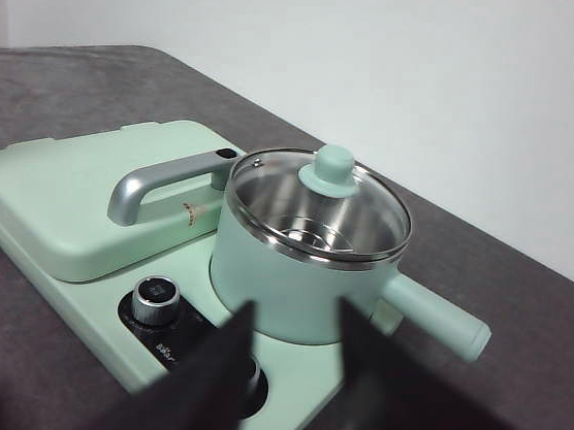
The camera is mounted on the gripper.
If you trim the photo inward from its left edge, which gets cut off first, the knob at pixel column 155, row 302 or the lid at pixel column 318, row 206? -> The knob.
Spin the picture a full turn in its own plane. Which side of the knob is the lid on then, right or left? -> Right.
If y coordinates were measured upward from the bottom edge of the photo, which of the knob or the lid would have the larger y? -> The lid.
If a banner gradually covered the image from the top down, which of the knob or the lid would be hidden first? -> The lid.
